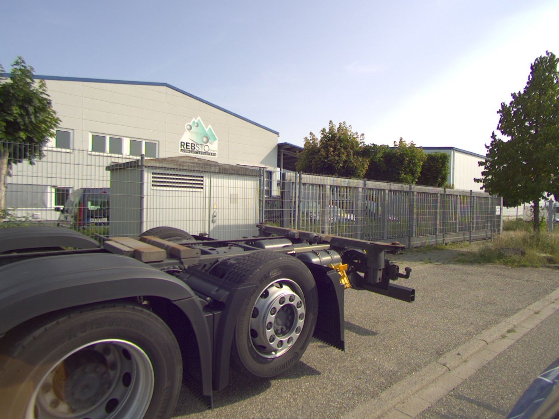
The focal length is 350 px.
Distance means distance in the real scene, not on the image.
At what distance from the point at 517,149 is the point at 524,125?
2.95 feet

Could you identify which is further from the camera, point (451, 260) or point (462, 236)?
point (462, 236)

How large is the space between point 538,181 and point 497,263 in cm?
319

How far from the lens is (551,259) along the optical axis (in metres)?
9.41

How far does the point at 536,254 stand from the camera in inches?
367

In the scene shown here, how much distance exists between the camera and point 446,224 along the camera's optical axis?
13143mm

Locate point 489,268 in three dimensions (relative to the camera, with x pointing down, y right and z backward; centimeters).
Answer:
(135, 499, -840)

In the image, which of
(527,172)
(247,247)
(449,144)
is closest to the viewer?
(247,247)

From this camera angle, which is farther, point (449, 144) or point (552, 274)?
point (449, 144)

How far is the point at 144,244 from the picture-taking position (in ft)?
9.39

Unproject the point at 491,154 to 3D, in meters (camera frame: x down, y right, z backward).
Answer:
(-1.67, 6.58, -10.97)

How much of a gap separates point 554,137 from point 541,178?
3.91ft

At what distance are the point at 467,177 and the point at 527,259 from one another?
32787 mm

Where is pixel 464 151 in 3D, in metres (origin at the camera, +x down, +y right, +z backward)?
(-6.08, 19.96, -37.93)

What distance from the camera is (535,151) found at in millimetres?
10359

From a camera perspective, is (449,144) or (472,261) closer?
(472,261)

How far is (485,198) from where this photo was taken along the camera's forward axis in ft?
52.0

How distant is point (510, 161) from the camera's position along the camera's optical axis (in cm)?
1096

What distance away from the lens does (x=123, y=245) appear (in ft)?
9.08

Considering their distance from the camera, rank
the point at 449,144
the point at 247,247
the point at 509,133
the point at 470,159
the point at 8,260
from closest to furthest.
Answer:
the point at 8,260
the point at 247,247
the point at 509,133
the point at 449,144
the point at 470,159

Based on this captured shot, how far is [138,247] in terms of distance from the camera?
3323 mm

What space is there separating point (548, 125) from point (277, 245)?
33.9 ft

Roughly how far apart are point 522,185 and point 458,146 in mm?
28256
